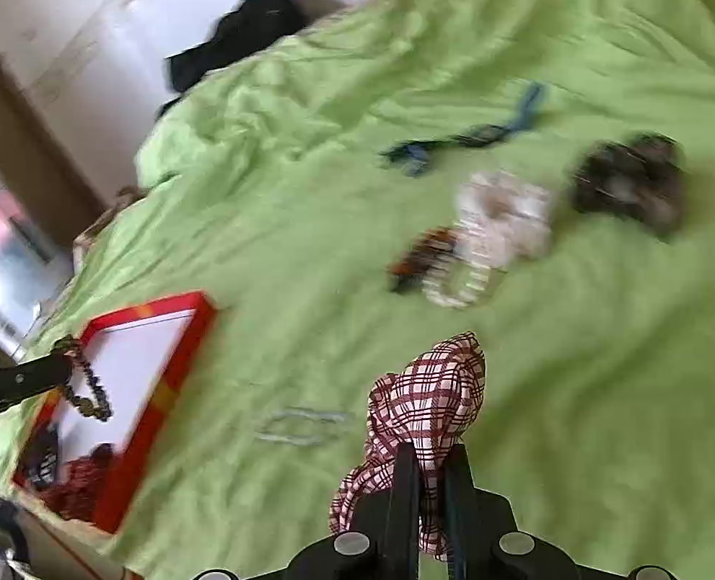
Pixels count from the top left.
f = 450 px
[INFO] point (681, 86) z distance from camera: 316 millimetres
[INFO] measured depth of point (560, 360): 232 millimetres
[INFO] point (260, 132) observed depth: 689 millimetres
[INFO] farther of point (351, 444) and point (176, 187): point (176, 187)
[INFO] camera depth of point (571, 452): 190 millimetres
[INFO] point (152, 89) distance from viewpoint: 1061 millimetres
